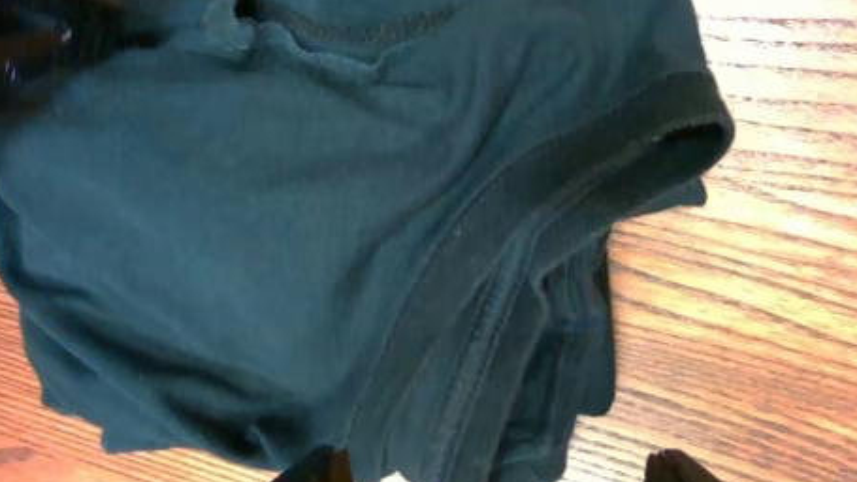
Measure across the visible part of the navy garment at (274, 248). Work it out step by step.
Physical size ≈ 23.7 cm
Endpoints: (7, 283), (701, 193)
Apparent size = sqrt((701 - 7)^2 + (283 - 193)^2) = 700 px
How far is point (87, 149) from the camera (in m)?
0.191
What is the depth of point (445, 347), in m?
0.184
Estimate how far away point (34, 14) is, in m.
0.153
